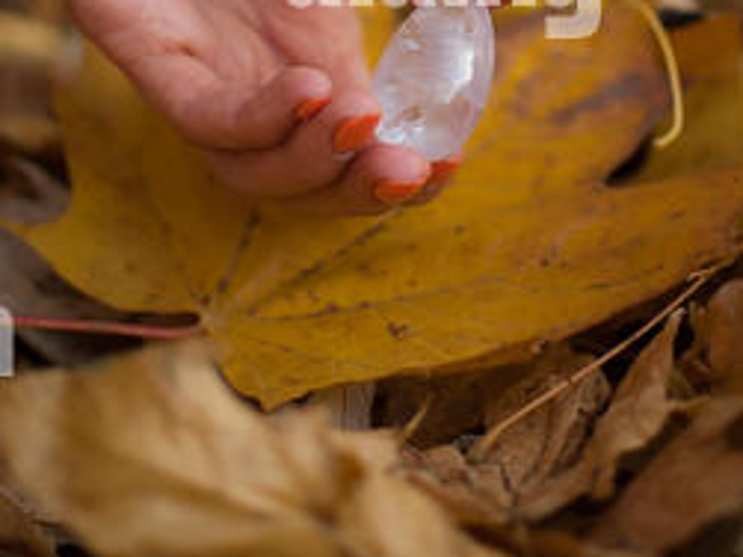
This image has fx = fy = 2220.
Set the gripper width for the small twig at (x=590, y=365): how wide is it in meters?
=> 0.002 meters
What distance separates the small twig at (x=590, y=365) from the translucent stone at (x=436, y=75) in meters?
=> 0.104 meters
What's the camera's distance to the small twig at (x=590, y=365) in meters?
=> 0.513 meters
